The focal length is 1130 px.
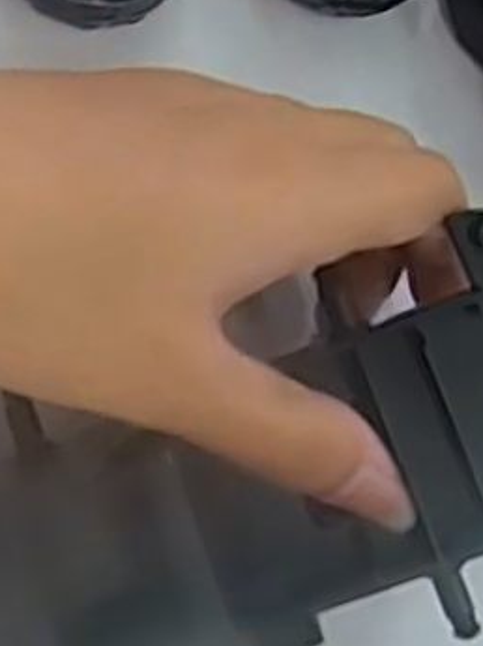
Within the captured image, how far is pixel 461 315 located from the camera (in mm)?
230

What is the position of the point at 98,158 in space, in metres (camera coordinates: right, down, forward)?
(-0.024, -0.028, 0.191)

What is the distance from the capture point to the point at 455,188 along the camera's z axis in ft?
0.76

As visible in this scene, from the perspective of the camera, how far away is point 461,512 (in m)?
0.23

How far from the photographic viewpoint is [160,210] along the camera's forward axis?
193 mm

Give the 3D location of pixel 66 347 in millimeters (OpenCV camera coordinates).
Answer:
(-31, 4, 199)

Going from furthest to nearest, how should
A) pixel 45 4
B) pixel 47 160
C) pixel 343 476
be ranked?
pixel 45 4 → pixel 343 476 → pixel 47 160

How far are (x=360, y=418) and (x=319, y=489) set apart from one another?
1.6cm

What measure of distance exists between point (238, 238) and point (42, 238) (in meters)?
0.04

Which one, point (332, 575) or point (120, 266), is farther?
point (332, 575)

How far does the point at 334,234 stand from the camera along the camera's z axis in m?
0.21

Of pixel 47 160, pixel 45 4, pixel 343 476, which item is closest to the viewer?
pixel 47 160

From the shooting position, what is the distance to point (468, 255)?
0.768 ft

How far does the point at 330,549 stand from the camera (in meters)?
0.23

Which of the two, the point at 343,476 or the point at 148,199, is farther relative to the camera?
the point at 343,476

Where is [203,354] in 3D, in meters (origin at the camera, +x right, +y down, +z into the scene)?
(-0.007, 0.005, 0.204)

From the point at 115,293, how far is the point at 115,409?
23 millimetres

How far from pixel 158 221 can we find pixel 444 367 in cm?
6.9

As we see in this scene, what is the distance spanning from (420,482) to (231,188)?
0.07 m

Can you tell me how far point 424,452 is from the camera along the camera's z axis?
0.23m

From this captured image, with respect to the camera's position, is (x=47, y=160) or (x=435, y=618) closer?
(x=47, y=160)

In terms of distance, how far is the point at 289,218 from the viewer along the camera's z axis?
8.07 inches

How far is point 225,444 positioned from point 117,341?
0.03 metres
